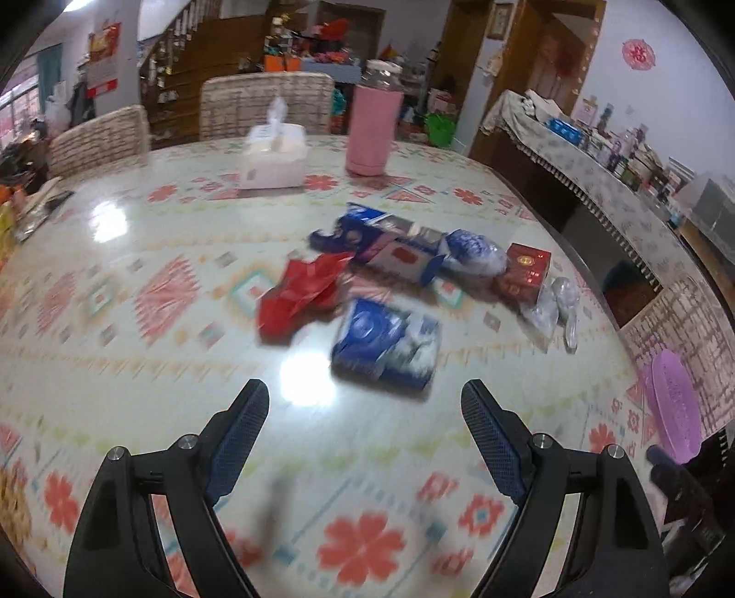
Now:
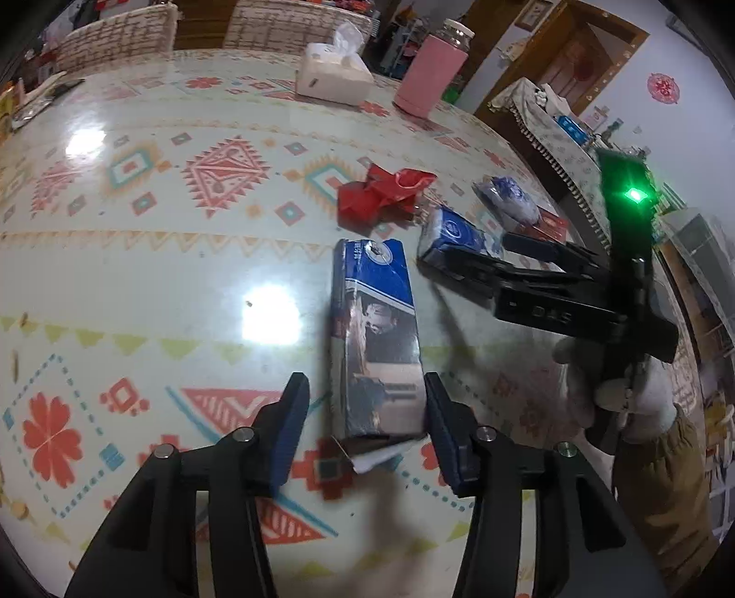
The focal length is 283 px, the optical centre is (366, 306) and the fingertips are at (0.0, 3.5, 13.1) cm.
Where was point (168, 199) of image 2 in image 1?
[124, 330]
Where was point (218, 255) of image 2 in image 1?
[154, 380]
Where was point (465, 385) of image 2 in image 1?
[375, 495]
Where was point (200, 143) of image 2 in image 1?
[150, 268]
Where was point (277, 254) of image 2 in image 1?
[196, 377]
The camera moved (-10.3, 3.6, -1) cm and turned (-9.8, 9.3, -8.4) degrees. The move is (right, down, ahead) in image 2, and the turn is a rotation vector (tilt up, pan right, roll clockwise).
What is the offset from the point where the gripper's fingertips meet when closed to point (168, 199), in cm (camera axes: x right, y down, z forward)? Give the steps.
Same point in image 1: (124, 330)
Lens distortion: too large to triangulate
Depth ≈ 15.7 cm
Right of the camera ≈ -14.3 cm
Down from the camera ≈ -7.7 cm
From the fingertips = (right, down, depth) - fingertips = (-14.3, -7.7, 15.7) - (0.0, 3.5, 13.1) = (-14.3, -11.2, 2.6) cm
Between the fingers? no
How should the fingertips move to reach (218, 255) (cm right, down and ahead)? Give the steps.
Same point in image 1: (154, 380)
Lens distortion: too large to triangulate
Depth ≈ 15.5 cm
Right of the camera ≈ -9.1 cm
Down from the camera ≈ -3.2 cm
From the fingertips = (right, down, depth) - fingertips = (-9.1, -3.2, 15.5) - (0.0, 3.5, 13.1) = (-9.1, -6.7, 2.4) cm
Between the fingers? no
